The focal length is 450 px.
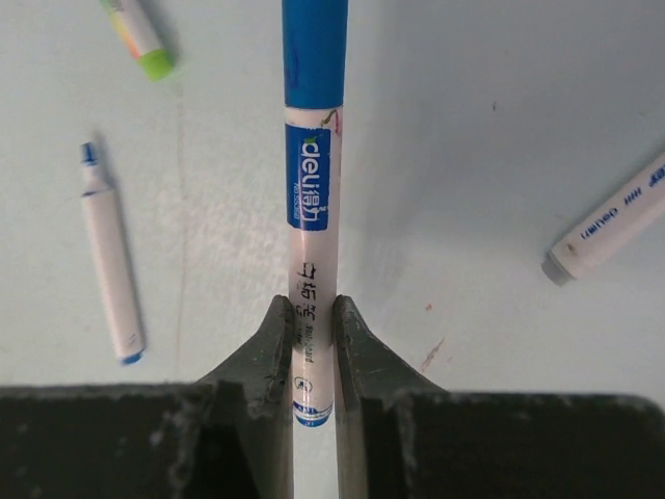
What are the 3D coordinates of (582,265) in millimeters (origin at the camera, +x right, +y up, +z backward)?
(77, -5, -141)

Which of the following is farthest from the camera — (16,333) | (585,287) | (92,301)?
(16,333)

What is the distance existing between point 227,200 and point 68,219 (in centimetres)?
8.6

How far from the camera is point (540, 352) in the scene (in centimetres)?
17.1

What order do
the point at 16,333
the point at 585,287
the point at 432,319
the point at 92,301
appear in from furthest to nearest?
the point at 16,333 → the point at 92,301 → the point at 432,319 → the point at 585,287

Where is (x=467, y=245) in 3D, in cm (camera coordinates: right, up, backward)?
(4.7, 0.1, -15.9)

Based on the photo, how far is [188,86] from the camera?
15.9 cm

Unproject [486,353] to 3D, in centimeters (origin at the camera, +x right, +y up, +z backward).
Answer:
(6.0, -4.1, -17.7)

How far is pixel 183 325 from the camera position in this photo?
0.21 m

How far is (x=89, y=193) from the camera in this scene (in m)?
0.18

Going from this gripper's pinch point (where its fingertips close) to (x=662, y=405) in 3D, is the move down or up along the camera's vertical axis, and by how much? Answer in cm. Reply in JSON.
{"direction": "down", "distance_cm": 4.0}

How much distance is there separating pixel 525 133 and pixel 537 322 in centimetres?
7.0

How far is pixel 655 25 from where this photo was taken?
0.12m

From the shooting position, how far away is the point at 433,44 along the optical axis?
0.439ft

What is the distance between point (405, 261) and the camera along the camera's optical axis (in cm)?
16.8

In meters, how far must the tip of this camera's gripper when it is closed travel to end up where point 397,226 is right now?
0.04

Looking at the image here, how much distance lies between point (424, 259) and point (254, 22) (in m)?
0.10

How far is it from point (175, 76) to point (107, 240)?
0.267 feet

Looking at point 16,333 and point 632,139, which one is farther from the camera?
point 16,333

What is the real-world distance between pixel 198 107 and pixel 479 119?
0.319 feet

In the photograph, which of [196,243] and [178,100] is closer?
[178,100]

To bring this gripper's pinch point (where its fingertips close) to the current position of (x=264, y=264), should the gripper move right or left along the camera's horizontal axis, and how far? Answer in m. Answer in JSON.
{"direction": "left", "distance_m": 0.023}

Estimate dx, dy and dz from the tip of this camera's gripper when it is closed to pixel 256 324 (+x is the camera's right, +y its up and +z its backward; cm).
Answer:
(-2.9, -1.6, -5.2)

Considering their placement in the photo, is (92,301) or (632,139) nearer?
(632,139)

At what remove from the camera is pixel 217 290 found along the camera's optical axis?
0.20 metres

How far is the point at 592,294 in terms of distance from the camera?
0.16 metres

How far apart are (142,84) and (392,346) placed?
14.1 cm
